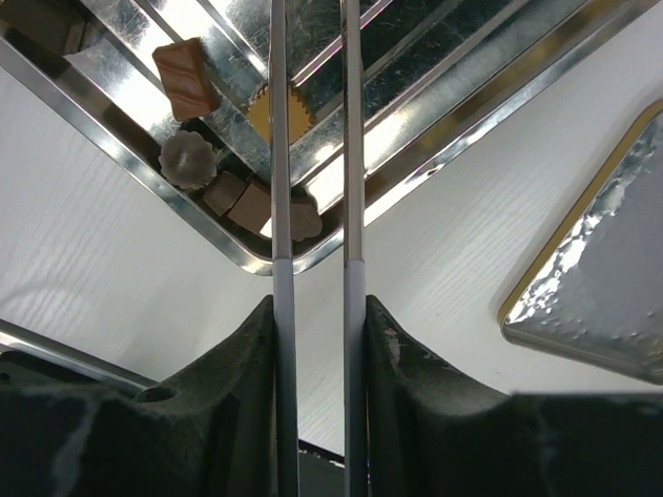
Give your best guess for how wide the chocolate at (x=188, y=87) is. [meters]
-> 0.020 m
